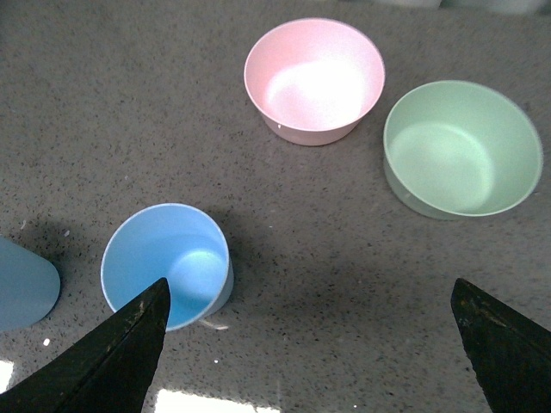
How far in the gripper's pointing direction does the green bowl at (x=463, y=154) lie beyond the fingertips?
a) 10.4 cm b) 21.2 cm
b

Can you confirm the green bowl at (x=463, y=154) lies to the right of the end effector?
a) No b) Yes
b

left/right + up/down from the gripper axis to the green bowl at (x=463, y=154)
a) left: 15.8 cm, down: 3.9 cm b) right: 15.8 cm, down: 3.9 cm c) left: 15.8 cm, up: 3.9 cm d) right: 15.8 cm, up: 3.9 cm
b

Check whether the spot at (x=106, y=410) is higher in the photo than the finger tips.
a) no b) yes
a

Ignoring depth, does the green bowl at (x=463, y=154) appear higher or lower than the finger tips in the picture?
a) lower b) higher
b

